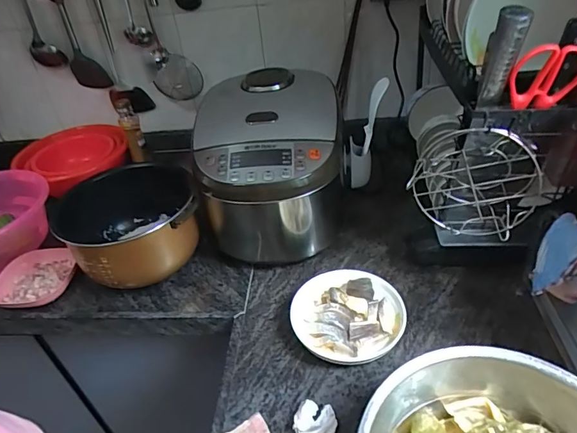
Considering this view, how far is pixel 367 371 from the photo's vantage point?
1.973 feet

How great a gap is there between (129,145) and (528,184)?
865mm

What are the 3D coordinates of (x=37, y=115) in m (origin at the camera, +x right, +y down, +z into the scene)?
(-0.710, -0.285, 1.195)

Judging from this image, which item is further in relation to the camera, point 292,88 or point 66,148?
point 66,148

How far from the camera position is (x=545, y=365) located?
0.469 m

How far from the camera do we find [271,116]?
0.711 meters

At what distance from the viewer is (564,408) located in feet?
1.706

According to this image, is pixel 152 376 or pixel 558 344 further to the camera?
pixel 152 376

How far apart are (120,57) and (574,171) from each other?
3.205 ft

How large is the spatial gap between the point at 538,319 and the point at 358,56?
0.708 m

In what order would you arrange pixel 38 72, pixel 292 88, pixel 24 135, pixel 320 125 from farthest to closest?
1. pixel 24 135
2. pixel 38 72
3. pixel 292 88
4. pixel 320 125

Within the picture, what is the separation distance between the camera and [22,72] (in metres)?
1.107

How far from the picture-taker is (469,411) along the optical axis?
0.512 m

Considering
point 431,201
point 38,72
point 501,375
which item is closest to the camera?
point 501,375

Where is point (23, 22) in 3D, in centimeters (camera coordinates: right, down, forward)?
(-62.7, -45.8, 99.8)

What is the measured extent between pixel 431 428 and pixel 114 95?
1.029 m

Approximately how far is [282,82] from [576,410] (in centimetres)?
64.5

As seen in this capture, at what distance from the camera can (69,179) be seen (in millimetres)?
962

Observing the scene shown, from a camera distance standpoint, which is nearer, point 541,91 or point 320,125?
point 541,91

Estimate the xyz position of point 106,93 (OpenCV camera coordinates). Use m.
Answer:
(-0.478, -0.324, 1.113)

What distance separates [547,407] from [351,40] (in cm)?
81.7

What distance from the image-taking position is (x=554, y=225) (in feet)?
1.780

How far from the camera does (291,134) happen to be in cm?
68.9
